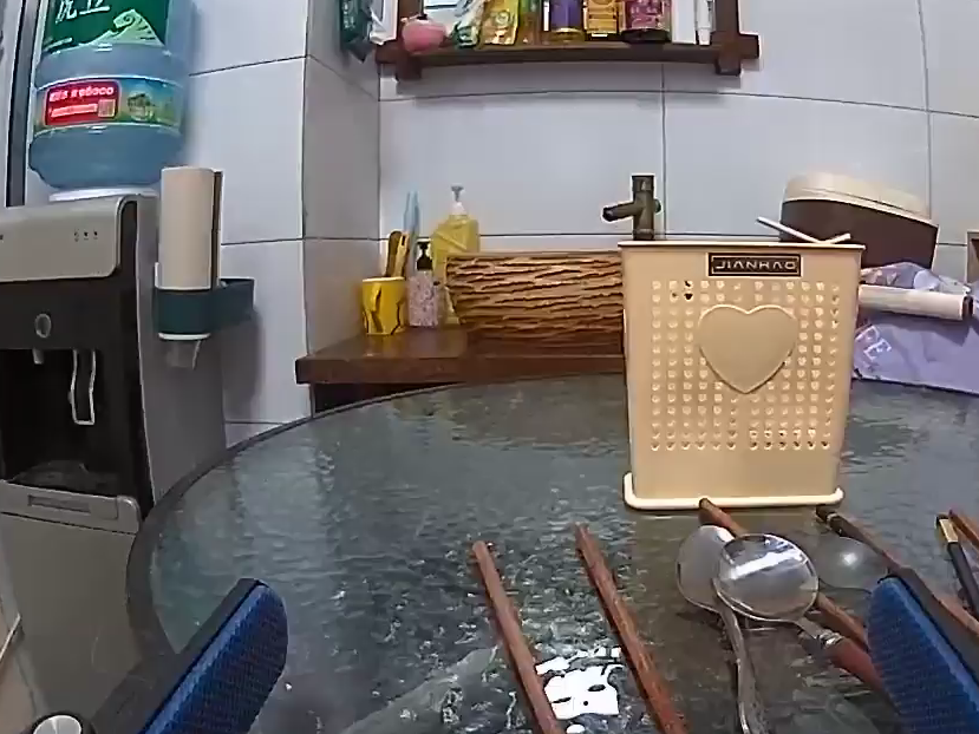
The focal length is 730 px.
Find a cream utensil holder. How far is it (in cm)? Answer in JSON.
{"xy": [741, 336], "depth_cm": 39.9}
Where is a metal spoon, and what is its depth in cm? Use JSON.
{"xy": [700, 549], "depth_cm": 31.7}
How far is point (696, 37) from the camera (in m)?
1.32
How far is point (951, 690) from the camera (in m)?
0.08
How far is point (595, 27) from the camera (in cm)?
131.5
